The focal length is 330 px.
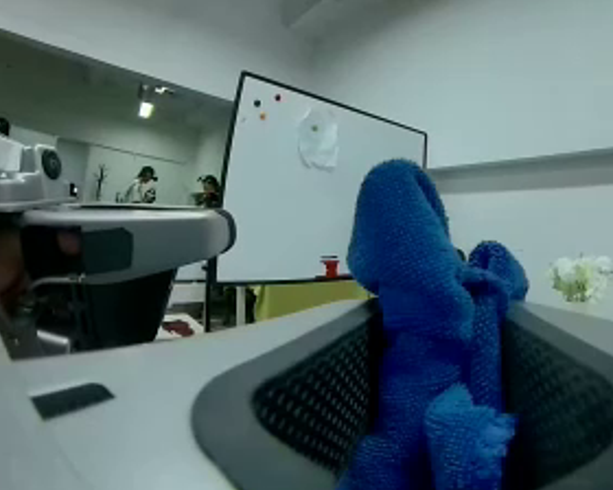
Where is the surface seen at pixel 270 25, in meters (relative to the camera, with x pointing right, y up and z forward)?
(-0.534, 2.197, 3.075)

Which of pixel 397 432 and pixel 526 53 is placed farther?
pixel 526 53

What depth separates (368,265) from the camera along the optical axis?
0.089 meters

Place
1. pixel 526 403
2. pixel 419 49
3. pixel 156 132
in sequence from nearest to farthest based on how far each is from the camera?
1. pixel 526 403
2. pixel 419 49
3. pixel 156 132

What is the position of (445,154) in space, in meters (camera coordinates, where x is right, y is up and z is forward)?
(0.824, 0.537, 1.834)

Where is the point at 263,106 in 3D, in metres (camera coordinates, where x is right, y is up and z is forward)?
(-0.215, 0.590, 1.429)

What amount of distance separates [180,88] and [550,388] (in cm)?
336.4

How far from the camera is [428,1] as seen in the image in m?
1.921

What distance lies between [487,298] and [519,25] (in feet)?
6.621

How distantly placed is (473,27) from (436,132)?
2.477 feet

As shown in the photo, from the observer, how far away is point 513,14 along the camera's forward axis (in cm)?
130.1

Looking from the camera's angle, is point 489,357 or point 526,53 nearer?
point 489,357

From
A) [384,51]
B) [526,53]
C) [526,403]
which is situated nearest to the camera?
[526,403]

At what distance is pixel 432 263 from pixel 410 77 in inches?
96.51

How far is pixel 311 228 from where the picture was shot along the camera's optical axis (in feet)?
5.337

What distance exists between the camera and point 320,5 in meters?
2.621

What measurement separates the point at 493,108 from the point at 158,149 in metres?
4.304

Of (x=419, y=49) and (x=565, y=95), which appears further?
(x=419, y=49)

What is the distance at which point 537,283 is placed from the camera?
57.82 inches

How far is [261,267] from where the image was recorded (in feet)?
5.013

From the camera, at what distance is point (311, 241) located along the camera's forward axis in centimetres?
163.2

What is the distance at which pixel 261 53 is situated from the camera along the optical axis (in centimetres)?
310.1

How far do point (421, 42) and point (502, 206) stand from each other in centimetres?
138.0
